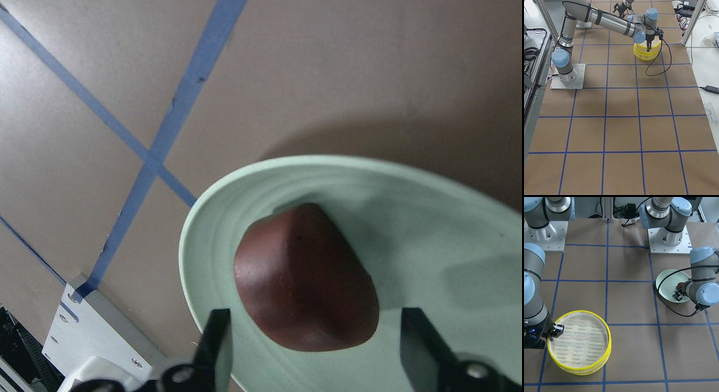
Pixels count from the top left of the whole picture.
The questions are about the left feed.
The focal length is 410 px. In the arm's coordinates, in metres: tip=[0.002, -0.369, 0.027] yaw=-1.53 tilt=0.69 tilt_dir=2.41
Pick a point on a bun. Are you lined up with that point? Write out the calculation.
Bun: at (307, 290)
Going straight down, the gripper lands at: (314, 328)
Offset right in the picture ~ -0.002 m
Offset up in the picture ~ 0.024 m
Picture right, in the arm's axes = (cos(yaw), sin(yaw)) = (cos(-1.53), sin(-1.53)) = (0.041, -0.999)
Picture up, in the arm's axes = (-sin(yaw), cos(yaw)) = (0.999, 0.041)
Move = offset right * picture right + offset up * picture up = -0.002 * (0.041, -0.999) + 0.024 * (0.999, 0.041) = (0.024, 0.003) m
New position = tip + move = (0.002, -0.369) + (0.024, 0.003) = (0.026, -0.366) m
Length of the move = sqrt(0.024**2 + 0.003**2) = 0.024 m
Lined up (within 0.02 m)? 0.024 >= 0.02, so no
